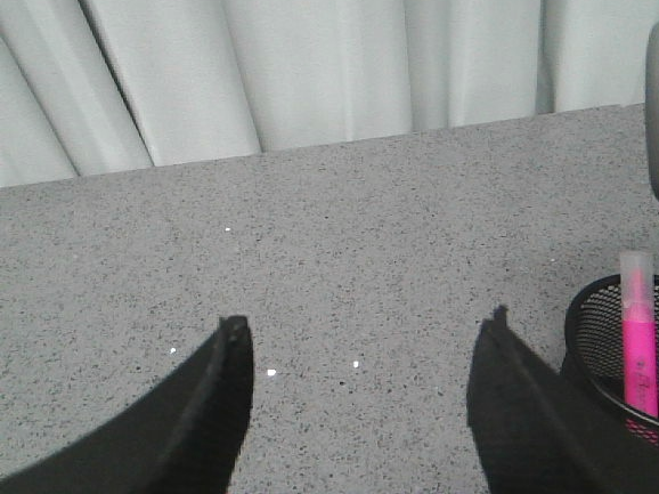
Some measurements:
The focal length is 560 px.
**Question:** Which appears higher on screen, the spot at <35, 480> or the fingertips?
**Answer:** the fingertips

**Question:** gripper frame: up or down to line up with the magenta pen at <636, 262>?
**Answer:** down

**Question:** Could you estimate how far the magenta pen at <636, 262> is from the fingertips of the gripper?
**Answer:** approximately 21.6 cm

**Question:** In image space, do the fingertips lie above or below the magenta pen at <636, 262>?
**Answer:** below

